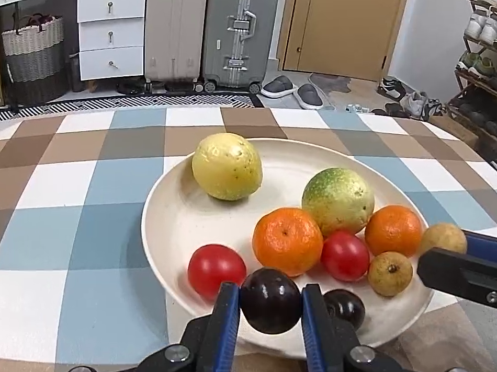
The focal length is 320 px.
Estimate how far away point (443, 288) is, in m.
0.13
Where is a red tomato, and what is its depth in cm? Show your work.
Location: (216, 264)
Endpoints: (189, 283), (239, 256)
Apparent size = √((239 - 189)² + (283 - 256)²) = 57 px
Physical size ≈ 3.1 cm
Depth = focal length · physical size / apparent size = 320 · 3.1 / 57 = 17.4 cm
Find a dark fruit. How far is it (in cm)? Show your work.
Location: (271, 300)
Endpoints: (252, 272), (288, 329)
Apparent size = √((288 - 252)² + (329 - 272)²) = 67 px
Physical size ≈ 2.6 cm
Depth = focal length · physical size / apparent size = 320 · 2.6 / 67 = 12.4 cm
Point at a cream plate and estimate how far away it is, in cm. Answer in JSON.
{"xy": [181, 219], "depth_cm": 21.8}
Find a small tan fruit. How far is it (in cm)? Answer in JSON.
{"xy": [390, 269], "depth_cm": 17.9}
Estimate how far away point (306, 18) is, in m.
1.89
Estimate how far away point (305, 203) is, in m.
0.21
